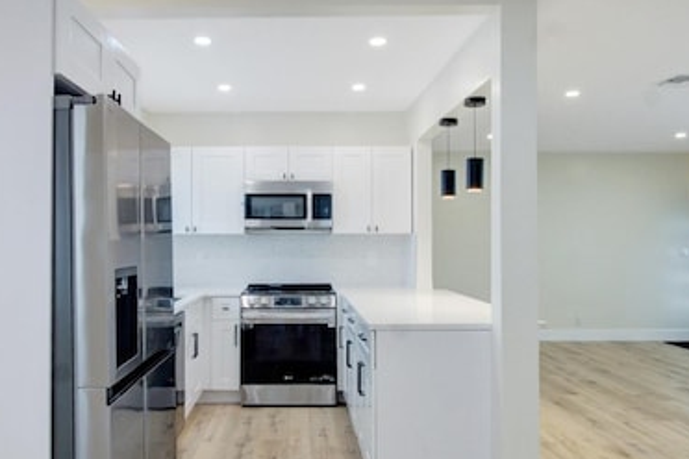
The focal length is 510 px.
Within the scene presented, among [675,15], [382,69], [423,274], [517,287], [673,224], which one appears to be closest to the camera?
[517,287]

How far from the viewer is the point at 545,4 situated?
2931 millimetres

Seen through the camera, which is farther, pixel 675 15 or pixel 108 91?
pixel 675 15

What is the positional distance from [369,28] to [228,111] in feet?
7.38

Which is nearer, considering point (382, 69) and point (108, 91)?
point (108, 91)

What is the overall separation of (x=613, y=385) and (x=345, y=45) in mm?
4095

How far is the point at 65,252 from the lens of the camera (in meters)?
1.58

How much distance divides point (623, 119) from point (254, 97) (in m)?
3.84

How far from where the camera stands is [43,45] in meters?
1.60

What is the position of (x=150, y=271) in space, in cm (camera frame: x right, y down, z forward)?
(-78, 17, 198)

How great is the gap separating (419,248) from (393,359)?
2.15 meters

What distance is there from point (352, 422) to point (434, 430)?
102 cm

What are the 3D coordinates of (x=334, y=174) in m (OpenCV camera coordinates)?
(-0.11, -0.49, 4.82)

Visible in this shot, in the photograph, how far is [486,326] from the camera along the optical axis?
276 centimetres

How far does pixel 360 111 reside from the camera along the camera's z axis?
5.11m

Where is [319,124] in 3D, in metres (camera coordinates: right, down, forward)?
(-0.27, -1.01, 5.11)

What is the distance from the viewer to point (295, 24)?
3.05m

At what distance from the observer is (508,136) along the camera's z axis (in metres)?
2.70

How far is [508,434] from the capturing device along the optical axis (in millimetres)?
2573

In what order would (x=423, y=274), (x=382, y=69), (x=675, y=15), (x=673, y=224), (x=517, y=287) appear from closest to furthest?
1. (x=517, y=287)
2. (x=675, y=15)
3. (x=382, y=69)
4. (x=423, y=274)
5. (x=673, y=224)

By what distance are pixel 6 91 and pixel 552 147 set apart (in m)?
6.72

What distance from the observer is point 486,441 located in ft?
8.93

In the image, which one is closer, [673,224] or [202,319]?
[202,319]
